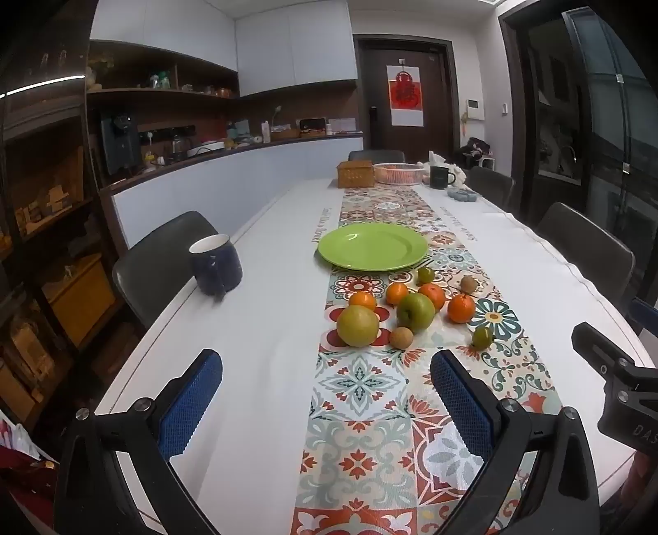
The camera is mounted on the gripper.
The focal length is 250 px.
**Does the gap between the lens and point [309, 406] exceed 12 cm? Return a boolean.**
true

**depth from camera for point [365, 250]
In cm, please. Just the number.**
50.7

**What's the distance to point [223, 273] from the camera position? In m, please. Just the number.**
0.411

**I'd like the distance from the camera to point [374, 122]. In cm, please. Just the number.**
213.8

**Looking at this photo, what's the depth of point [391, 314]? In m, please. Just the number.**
0.343

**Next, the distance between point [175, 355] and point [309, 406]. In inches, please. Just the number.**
8.3

